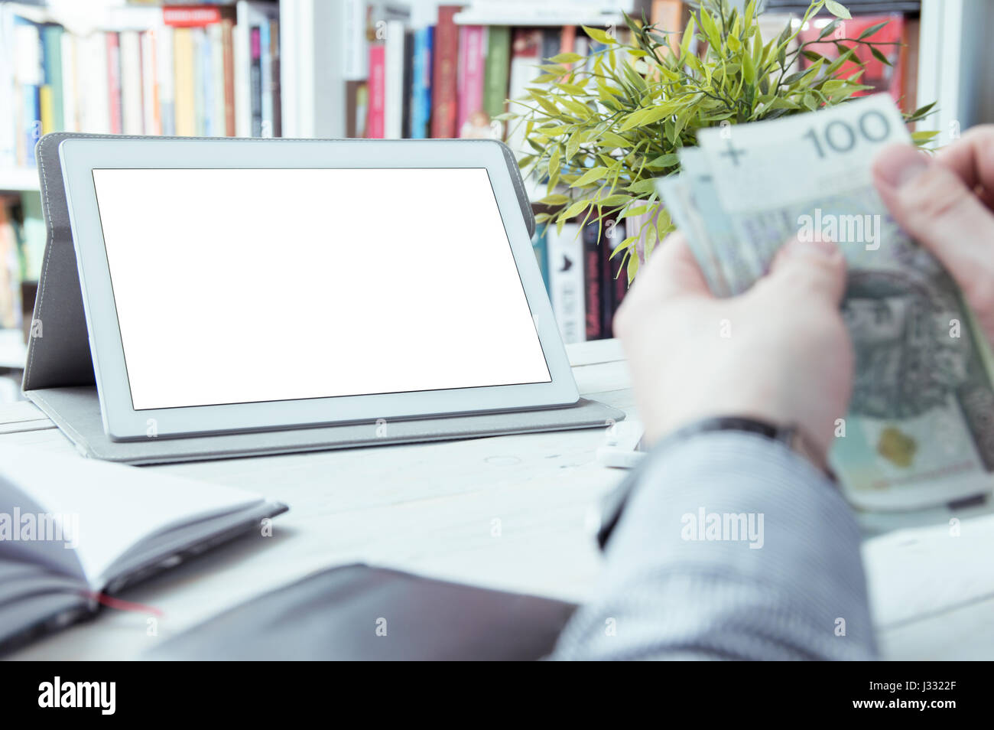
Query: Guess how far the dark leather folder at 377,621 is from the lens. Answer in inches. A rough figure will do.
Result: 18
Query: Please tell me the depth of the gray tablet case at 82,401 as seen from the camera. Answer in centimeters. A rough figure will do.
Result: 67
